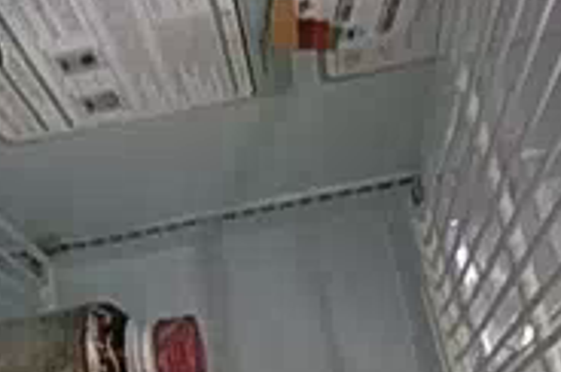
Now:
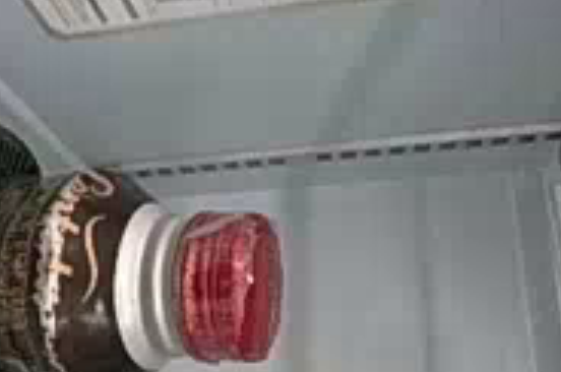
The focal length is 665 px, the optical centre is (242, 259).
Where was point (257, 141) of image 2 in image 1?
[174, 210]
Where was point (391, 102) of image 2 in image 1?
[277, 168]
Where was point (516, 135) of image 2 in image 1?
[377, 183]
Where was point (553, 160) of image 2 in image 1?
[407, 199]
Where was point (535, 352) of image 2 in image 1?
[413, 351]
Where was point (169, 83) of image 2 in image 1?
[100, 172]
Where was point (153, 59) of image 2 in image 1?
[87, 155]
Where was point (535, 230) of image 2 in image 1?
[402, 255]
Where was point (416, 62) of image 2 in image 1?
[290, 139]
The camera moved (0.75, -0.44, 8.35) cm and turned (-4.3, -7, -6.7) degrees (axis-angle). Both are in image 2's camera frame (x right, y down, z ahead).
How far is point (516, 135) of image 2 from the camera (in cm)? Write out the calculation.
Same point in image 1: (377, 183)
Lens distortion: small
With the camera's turn undone = (377, 183) rotated by (4.3, 7, 6.7) degrees = (477, 150)
Parallax in x = 477 - 516 = -39 px
Pixels from centre = 477 - 242 = 235 px
Depth = (focal length * move right - pixels from centre * move ahead) / parallax = (665 * 0.75 - 235 * 8.35) / (-39) = (498.75 - 1962.25) / (-39) = -1463.5 / (-39) = 37.5 cm
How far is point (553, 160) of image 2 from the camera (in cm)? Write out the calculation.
Same point in image 1: (407, 199)
Lens distortion: small
With the camera's turn undone = (407, 199) rotated by (4.3, 7, 6.7) degrees = (507, 170)
Parallax in x = 507 - 553 = -46 px
Pixels from centre = 507 - 242 = 265 px
Depth = (focal length * move right - pixels from centre * move ahead) / parallax = (665 * 0.75 - 265 * 8.35) / (-46) = (498.75 - 2212.75) / (-46) = -1714 / (-46) = 37.3 cm
